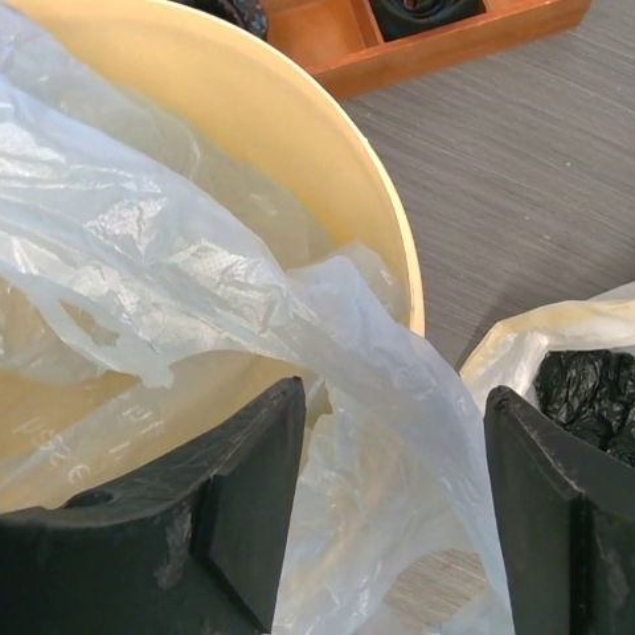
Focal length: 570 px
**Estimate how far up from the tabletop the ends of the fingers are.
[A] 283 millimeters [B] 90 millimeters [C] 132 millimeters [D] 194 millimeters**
A

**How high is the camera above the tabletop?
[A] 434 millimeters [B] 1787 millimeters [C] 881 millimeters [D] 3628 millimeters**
A

